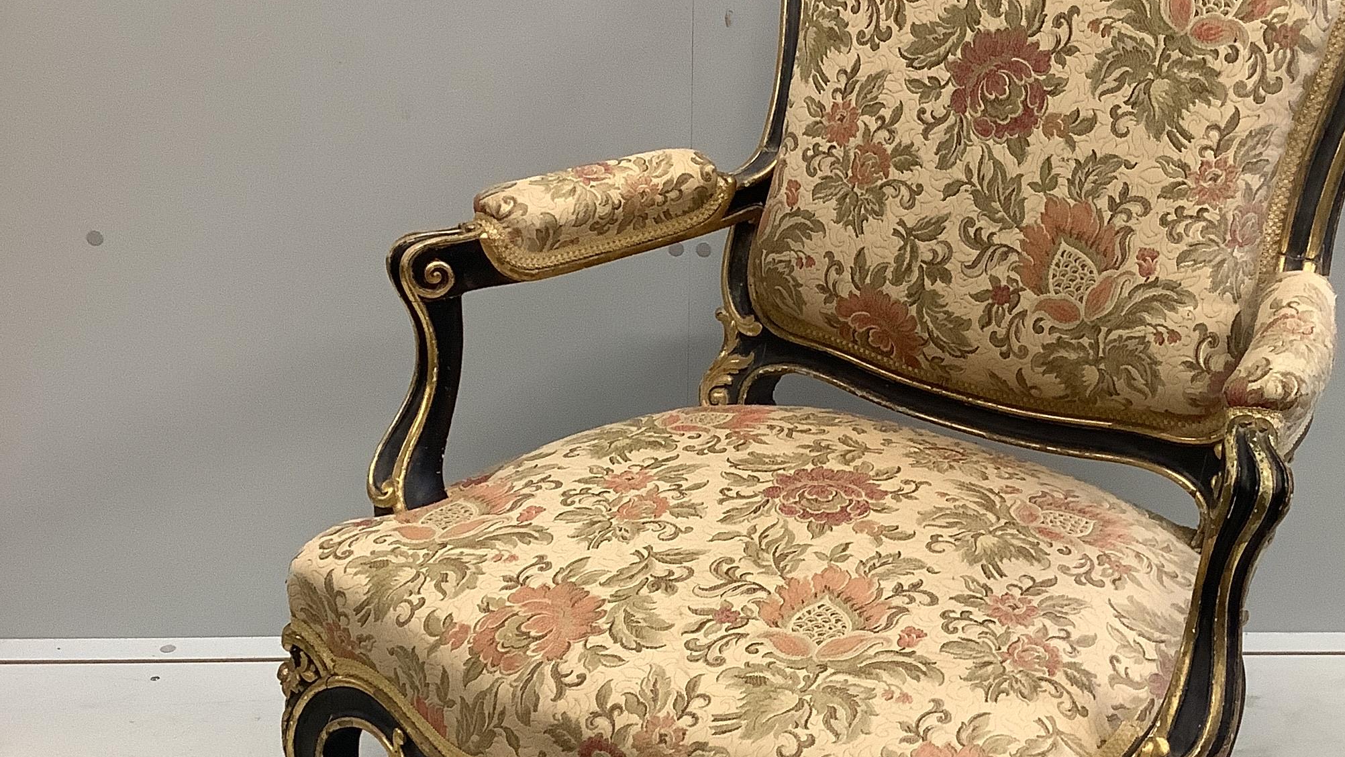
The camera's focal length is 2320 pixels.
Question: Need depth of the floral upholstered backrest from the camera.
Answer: Around 1.88 m.

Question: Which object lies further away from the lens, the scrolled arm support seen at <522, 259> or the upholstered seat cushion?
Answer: The more distant is the scrolled arm support.

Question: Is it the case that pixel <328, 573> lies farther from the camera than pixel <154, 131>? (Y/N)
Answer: N

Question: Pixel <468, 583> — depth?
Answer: 1.69 m or so.

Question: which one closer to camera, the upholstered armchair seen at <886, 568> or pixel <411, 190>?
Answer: The upholstered armchair seen at <886, 568> sits closer.

